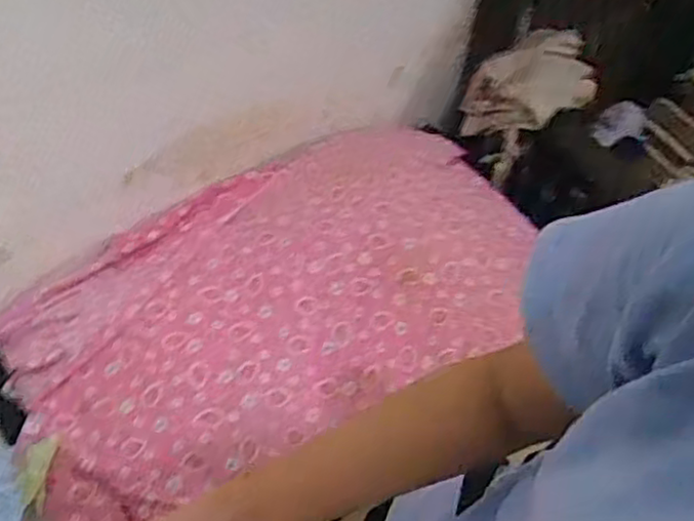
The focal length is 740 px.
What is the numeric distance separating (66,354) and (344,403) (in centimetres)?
35.8

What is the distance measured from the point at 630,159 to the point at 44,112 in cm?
92.8

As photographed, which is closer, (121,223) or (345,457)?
(345,457)

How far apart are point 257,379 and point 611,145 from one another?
0.79 metres

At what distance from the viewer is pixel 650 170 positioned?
126.5 centimetres

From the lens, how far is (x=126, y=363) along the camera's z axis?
91.0 centimetres

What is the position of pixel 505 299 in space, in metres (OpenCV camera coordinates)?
(0.210, 0.052, 0.972)

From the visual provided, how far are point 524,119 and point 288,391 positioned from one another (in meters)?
0.57

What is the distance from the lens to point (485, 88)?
1.14 m

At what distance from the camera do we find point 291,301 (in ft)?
3.09

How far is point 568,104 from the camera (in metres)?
1.15

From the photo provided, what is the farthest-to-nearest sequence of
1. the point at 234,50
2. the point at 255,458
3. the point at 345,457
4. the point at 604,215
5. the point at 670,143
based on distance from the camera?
the point at 670,143
the point at 234,50
the point at 255,458
the point at 345,457
the point at 604,215

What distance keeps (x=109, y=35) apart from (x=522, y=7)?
2.085 feet

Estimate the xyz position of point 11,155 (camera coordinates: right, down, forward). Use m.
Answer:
(-0.438, -0.137, 0.962)

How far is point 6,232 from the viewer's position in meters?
1.01

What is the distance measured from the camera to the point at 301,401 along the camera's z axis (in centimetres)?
88.1

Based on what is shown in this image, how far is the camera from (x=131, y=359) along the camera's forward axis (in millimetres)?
911

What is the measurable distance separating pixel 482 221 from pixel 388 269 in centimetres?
18.3

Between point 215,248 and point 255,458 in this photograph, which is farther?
point 215,248

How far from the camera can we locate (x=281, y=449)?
0.86m

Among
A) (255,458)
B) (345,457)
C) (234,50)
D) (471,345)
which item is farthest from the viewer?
(234,50)

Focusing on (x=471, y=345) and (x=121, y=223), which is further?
(x=121, y=223)

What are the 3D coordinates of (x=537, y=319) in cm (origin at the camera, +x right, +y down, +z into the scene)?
(10.4, 3.2, 40.2)
